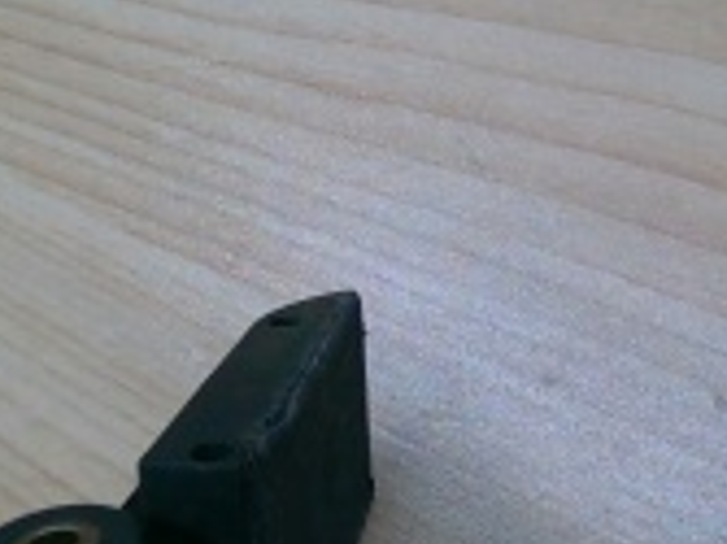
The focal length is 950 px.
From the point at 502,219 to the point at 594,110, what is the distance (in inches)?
0.90

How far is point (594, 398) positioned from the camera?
0.108m

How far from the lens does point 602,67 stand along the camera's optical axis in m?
0.136

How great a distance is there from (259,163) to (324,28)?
27mm

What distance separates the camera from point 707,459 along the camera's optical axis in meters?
0.102

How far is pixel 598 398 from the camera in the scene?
10.8 centimetres

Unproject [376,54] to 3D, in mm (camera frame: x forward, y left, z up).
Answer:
(144, -3, 32)

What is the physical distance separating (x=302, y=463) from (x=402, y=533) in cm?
3.3

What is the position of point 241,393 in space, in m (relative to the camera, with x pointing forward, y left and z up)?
(0.075, 0.009, -0.009)

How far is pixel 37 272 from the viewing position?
131mm

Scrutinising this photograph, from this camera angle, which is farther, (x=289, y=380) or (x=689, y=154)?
(x=689, y=154)

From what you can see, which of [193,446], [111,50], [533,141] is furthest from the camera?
[111,50]

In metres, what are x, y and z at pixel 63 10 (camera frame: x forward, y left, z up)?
(0.158, 0.044, 0.039)

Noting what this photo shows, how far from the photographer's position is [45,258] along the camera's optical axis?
13.2 centimetres

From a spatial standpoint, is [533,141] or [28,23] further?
[28,23]

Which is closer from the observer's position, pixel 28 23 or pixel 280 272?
pixel 280 272

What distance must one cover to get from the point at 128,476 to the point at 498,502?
1.66 inches

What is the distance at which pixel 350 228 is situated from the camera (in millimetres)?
127

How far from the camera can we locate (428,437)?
0.358 ft

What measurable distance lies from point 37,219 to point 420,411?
0.194ft

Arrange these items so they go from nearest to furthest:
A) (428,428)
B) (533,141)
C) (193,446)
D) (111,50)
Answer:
(193,446), (428,428), (533,141), (111,50)

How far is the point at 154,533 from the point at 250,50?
0.095 m

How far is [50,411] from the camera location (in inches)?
4.70
